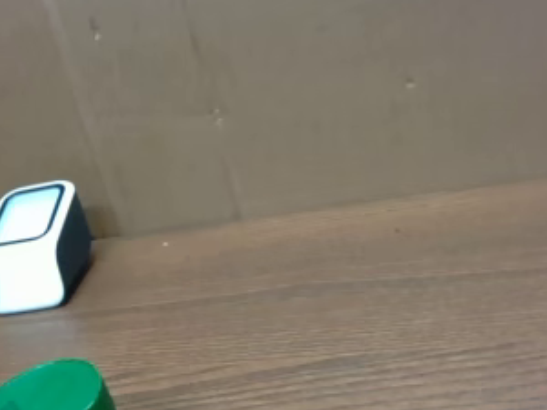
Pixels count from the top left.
The spot at column 327, row 181 and the spot at column 347, row 259 differ in depth, and the closer of them is the spot at column 347, row 259.
The depth at the spot at column 256, row 51 is 58.5 cm.
By my estimate, the spot at column 485, row 108 is 57.9 cm from the camera.
The image puts the spot at column 361, row 8 at a depth of 55.7 cm.
The real-world distance between the spot at column 256, row 51 and the spot at column 327, row 181 is approximately 15.1 cm.
The direct distance between the spot at column 347, row 259 and the spot at column 485, row 108 works out to 20.2 cm.
The distance separating the spot at column 55, row 312 and the spot at column 361, row 8 is roughly 40.2 cm.
